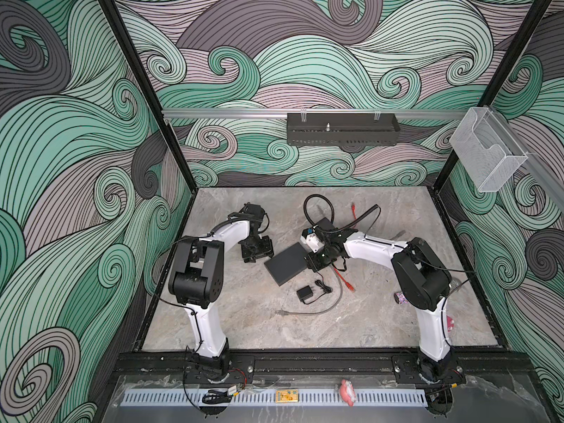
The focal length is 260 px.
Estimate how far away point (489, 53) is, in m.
0.840
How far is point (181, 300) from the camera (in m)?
0.530
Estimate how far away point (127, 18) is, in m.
0.762
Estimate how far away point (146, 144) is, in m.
0.926
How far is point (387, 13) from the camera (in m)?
0.763
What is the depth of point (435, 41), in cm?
82.2
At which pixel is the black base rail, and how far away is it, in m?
(245, 367), 0.747 m
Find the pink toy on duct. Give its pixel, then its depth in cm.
(348, 392), 66.9 cm
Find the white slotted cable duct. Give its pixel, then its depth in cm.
(131, 397), 70.8 cm
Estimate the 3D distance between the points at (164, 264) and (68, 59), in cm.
71.6
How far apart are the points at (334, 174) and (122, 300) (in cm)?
96.2
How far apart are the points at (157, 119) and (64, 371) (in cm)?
81.7
